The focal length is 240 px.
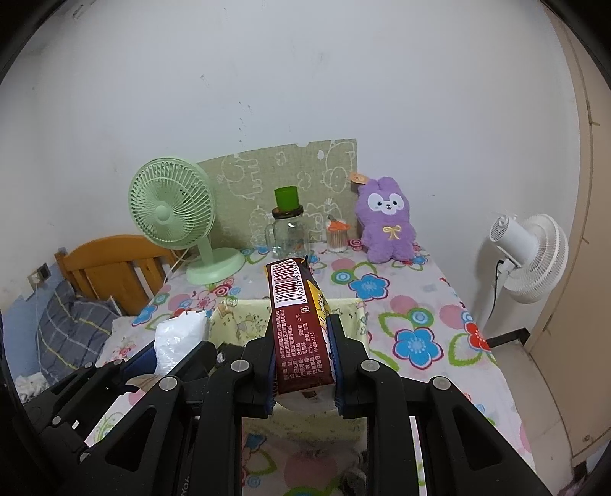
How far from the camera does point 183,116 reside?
0.507 metres

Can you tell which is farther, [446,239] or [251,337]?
[446,239]

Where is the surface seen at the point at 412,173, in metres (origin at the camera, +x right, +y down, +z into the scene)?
(0.298, -0.241, 0.565)

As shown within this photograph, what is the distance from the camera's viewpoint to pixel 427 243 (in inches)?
26.03

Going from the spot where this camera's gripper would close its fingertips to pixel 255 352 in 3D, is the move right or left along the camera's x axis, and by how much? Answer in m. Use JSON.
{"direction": "left", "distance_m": 0.020}

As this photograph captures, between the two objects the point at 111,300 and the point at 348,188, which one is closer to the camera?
the point at 348,188

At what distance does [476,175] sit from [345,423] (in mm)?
734

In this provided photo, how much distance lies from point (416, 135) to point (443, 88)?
18.1 cm

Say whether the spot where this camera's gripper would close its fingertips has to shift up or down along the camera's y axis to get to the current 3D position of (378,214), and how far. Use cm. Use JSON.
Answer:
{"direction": "up", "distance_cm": 14.4}

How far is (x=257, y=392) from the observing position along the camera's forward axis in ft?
0.223

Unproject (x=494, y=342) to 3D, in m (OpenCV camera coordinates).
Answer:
(1.046, 0.447, 0.918)

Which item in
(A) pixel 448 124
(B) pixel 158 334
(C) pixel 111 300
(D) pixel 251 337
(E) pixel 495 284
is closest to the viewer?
(B) pixel 158 334

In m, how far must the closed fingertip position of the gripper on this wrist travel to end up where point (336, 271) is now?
0.402

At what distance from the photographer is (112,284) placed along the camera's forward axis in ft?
2.555

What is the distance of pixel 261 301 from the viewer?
30.5cm

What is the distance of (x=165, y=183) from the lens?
38.5cm

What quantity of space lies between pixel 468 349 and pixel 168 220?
1.939 ft

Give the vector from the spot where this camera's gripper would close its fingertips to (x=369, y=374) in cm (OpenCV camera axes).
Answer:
(2.1, 0.2, -5.9)

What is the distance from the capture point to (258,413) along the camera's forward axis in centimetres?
6.4

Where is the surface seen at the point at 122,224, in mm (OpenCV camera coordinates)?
(-672, -138, 671)

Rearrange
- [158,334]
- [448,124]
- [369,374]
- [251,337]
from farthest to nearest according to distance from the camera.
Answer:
1. [448,124]
2. [251,337]
3. [158,334]
4. [369,374]

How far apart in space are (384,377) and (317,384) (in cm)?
2.3

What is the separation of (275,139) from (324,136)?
12.4 cm

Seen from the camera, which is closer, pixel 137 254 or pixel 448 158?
pixel 448 158

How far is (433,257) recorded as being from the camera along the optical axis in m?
0.682

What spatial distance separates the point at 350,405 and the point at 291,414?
139 millimetres

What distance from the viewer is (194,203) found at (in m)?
0.420
